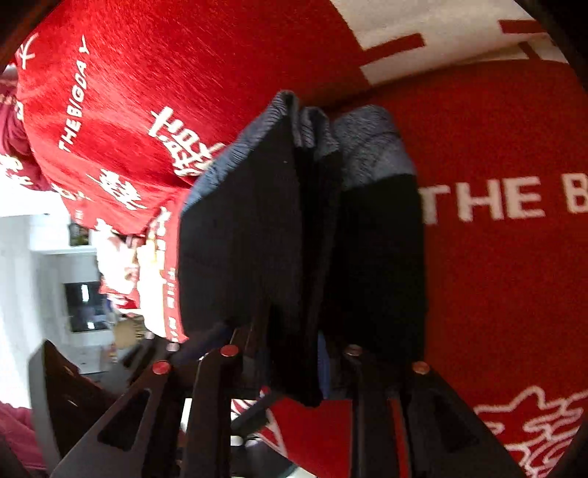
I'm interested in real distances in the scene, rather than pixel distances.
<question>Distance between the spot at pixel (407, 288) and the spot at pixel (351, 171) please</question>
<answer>3.0 inches</answer>
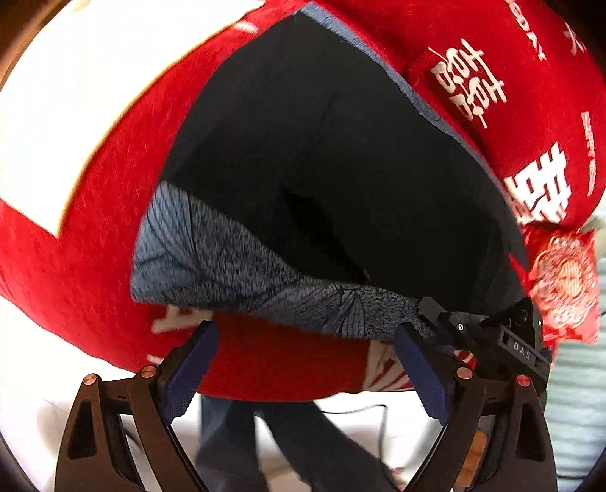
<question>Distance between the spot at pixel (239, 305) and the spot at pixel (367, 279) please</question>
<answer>3.3 inches</answer>
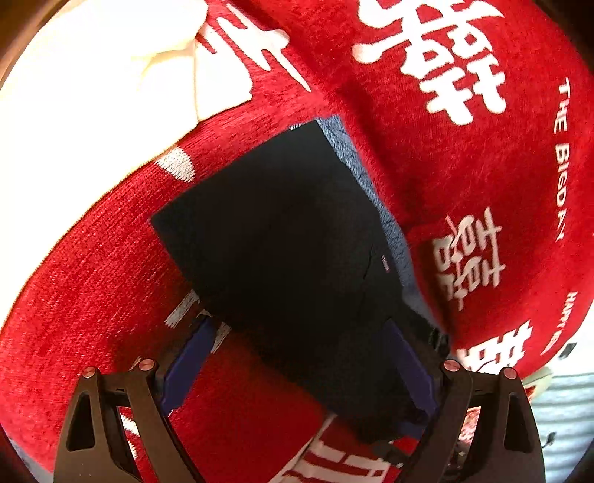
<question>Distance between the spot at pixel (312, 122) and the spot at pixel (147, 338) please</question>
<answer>7.9 inches</answer>
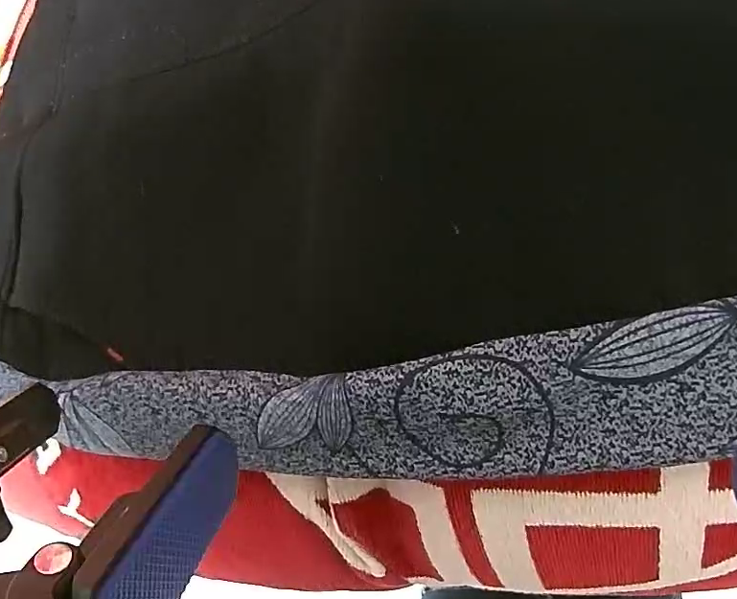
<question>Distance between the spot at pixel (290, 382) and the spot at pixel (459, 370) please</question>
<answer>2.3 inches</answer>
